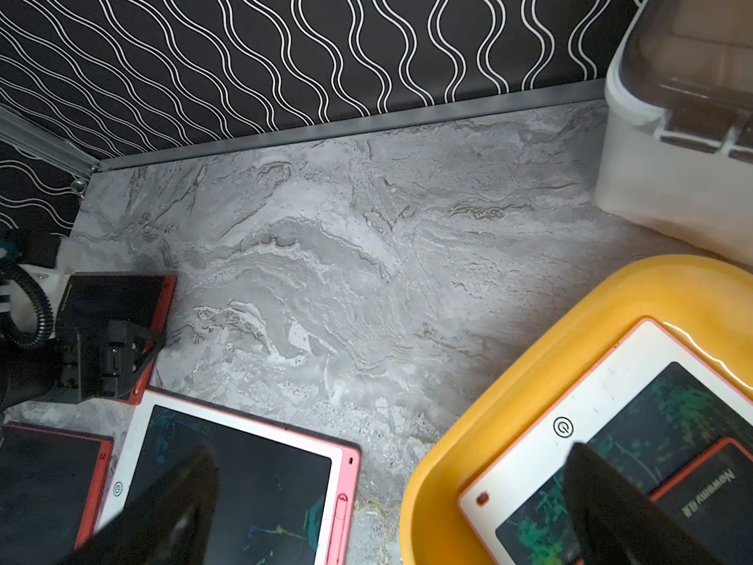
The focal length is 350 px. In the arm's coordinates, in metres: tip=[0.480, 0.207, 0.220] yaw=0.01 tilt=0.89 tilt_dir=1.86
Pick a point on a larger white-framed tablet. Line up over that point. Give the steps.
Larger white-framed tablet: at (531, 449)
Spot straight below the gripper: (475, 440)
Error right in the picture ≈ 0.036 m
Error up in the picture ≈ -0.006 m
Picture right, in the arm's axes = (cos(yaw), sin(yaw)) = (cos(0.01), sin(0.01)) = (1.000, 0.010)
Picture up, in the arm's axes = (-sin(yaw), cos(yaw)) = (-0.010, 1.000)
Move = error right × picture right + error up × picture up = 0.036 × (1.000, 0.010) + (-0.006) × (-0.010, 1.000) = (0.036, -0.006) m
New position = tip + move = (0.480, 0.207) + (0.036, -0.006) = (0.516, 0.201) m
Length of the move = √(0.036² + (-0.006)²) = 0.036 m
Already lined up (within 0.02 m)? 0.036 ≥ 0.02, so no
